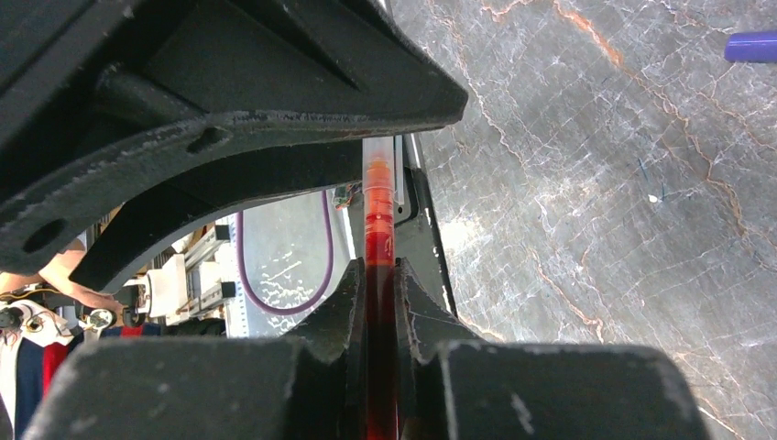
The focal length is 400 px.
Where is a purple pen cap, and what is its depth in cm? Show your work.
Location: (751, 46)
Endpoints: (750, 32), (750, 61)
Size in the image = 61 - 32 = 29 px
Physical size ~ 1.3 cm
Distance from the camera = focal length * physical size / size in the image = 400 * 1.3 / 29 = 17.9 cm
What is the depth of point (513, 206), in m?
0.285
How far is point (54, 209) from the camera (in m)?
0.066
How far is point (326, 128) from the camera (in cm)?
10.1
